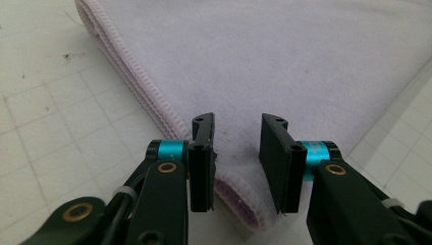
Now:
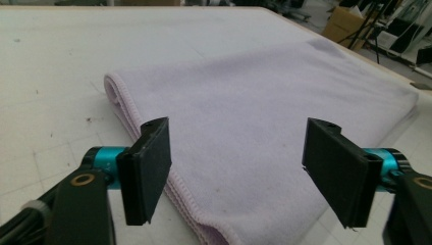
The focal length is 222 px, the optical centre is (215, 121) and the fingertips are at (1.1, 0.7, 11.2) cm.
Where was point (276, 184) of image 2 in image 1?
[298, 118]
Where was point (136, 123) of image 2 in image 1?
[123, 56]
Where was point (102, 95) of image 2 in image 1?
[80, 27]
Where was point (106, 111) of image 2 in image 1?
[87, 45]
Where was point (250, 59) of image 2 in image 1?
out of view
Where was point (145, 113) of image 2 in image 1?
[132, 43]
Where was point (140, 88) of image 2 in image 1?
[122, 11]
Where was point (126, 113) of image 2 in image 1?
[109, 45]
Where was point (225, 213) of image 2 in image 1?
[235, 159]
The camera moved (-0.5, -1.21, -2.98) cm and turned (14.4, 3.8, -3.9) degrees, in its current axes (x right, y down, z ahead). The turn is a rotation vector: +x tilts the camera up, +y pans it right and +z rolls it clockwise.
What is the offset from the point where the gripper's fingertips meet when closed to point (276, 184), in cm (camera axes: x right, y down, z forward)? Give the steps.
Match in image 1: (298, 118)
Lens distortion: small
Corrected for the turn = (298, 118) rotated by (-14.4, -3.8, 3.9) degrees = (282, 180)
Shift in x = 282 - 276 = 6 px, too small to triangulate
Depth ~ 16.6 cm
Right of the camera = (x - centre x) * depth / focal length = (276 - 215) * 16.6 / 222 = 4.6 cm
Down from the camera = (y - centre y) * depth / focal length = (184 - 121) * 16.6 / 222 = 4.7 cm
From the fingertips = (right, down, depth) - fingertips = (4.6, 4.7, 16.6) - (1.1, 0.7, 11.2) = (3.5, 4.0, 5.4) cm
Between the fingers? no
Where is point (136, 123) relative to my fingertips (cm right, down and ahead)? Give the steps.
Match in image 1: (123, 56)
Lens distortion: small
Corrected for the turn = (123, 56) rotated by (-14.4, -3.8, 3.9) degrees = (112, 106)
Shift in x = 112 - 136 = -24 px
Pixels from centre = 112 - 215 = -103 px
Depth = (focal length * move right - pixels from centre * move ahead) / shift = (222 * (-0.5) - (-103) * (-2.98)) / (-24) = (-111 - 306.94) / (-24) = -417.94 / (-24) = 17.4 cm
Right of the camera = (x - centre x) * depth / focal length = (136 - 215) * 17.4 / 222 = -6.2 cm
Down from the camera = (y - centre y) * depth / focal length = (123 - 121) * 17.4 / 222 = 0.2 cm
From the fingertips = (right, down, depth) - fingertips = (-6.2, 0.2, 17.4) - (1.1, 0.7, 11.2) = (-7.3, -0.5, 6.2) cm
Between the fingers? no
